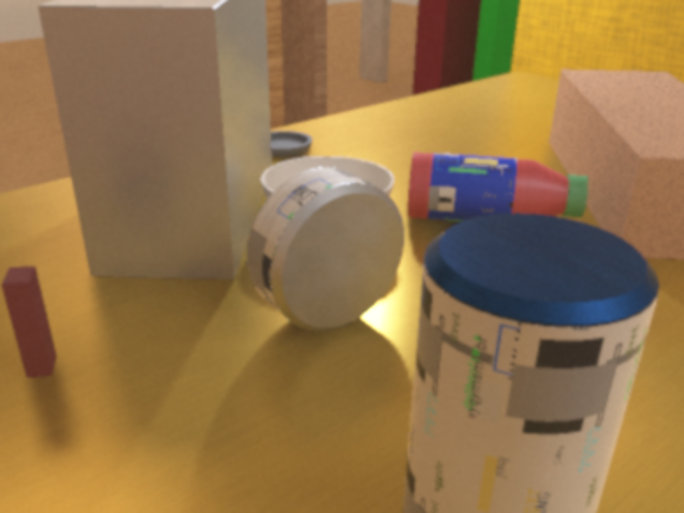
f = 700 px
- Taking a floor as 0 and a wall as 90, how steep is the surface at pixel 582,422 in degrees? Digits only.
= 90
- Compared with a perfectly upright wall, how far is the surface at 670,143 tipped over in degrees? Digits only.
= 90
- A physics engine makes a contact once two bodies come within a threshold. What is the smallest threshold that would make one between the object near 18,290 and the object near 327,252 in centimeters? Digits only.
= 10.3
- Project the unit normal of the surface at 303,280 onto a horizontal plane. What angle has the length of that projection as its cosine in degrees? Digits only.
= 0
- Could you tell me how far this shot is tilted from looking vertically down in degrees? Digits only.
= 64
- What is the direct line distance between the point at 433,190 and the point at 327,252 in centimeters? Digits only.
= 16.5
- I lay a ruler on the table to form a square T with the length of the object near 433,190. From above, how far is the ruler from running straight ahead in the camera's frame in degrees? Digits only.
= 10
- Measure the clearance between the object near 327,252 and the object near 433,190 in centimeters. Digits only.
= 9.8
